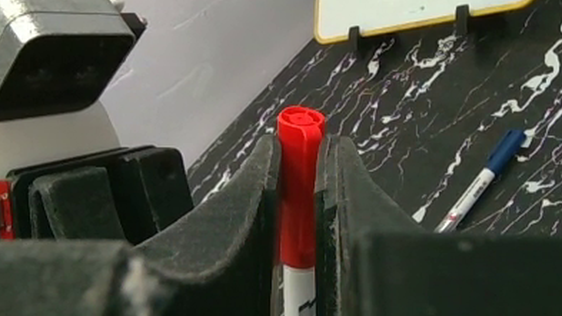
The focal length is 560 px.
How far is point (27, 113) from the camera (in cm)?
18.9
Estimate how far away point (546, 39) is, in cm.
51.0
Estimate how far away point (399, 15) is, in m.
0.624
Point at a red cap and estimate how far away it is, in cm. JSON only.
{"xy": [299, 122], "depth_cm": 14.1}
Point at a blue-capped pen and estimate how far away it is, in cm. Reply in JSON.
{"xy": [502, 153], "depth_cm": 43.1}
